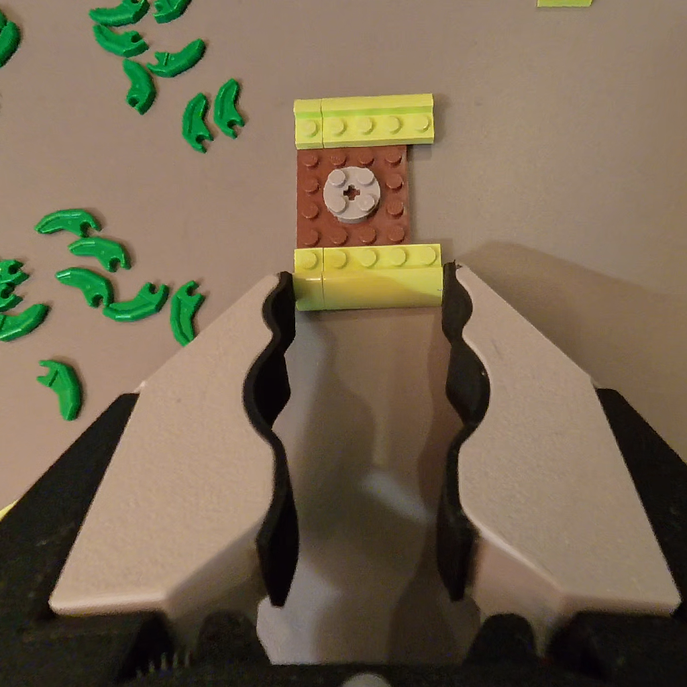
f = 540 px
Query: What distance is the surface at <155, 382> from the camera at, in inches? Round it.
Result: Roughly 4 inches.
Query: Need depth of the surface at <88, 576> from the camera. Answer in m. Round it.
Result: It's about 0.07 metres away.
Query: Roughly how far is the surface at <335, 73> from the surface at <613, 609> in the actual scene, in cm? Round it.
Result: Roughly 16 centimetres in a straight line.
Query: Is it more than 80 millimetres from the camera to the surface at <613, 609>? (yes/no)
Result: No
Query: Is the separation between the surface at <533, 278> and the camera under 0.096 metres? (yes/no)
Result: No
